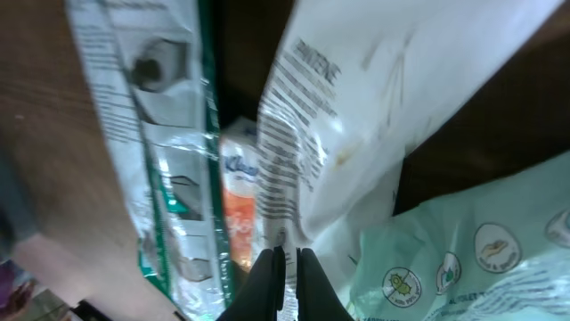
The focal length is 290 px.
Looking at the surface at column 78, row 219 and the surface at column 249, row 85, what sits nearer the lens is the surface at column 249, row 85.
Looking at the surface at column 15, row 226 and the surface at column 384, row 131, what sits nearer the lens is the surface at column 384, row 131.
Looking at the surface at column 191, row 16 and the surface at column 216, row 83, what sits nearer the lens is the surface at column 191, row 16.
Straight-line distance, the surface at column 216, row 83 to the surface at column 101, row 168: 16 cm.
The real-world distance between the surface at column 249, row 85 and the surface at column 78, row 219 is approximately 30 cm.
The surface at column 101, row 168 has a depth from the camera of 25 cm.
